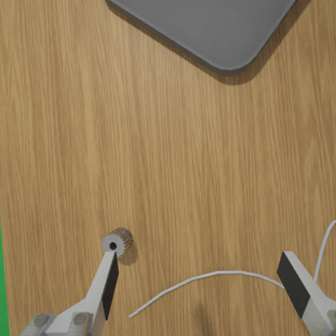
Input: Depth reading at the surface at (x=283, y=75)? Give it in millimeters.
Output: I'd say 216 mm.
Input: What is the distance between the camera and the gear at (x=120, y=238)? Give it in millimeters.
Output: It's roughly 232 mm from the lens.
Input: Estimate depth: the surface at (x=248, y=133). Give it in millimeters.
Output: 224 mm.
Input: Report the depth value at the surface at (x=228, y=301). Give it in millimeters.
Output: Roughly 232 mm from the viewpoint.
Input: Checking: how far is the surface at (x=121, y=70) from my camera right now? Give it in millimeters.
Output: 251 mm, roughly.
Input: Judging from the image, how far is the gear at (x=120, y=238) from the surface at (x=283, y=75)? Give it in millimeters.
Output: Close to 230 mm.
